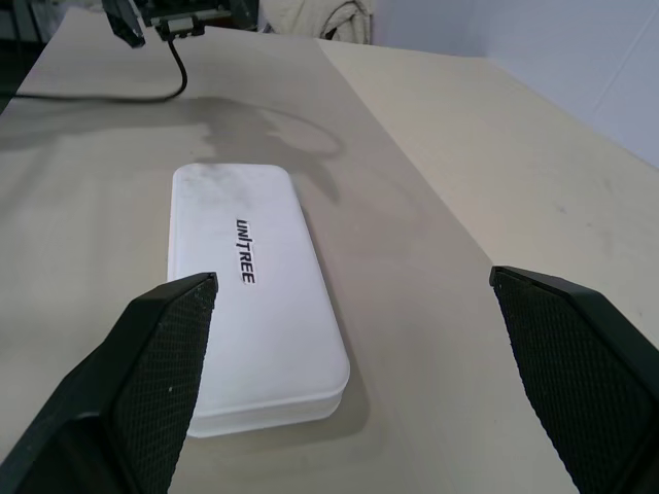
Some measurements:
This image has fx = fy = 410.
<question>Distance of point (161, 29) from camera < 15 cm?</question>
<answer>nope</answer>
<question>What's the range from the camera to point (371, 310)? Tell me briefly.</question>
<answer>Measured from the camera, point (371, 310) is 24.6 cm away.</answer>
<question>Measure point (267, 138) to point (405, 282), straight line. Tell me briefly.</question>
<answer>From point (267, 138) to point (405, 282) it is 20.4 cm.</answer>
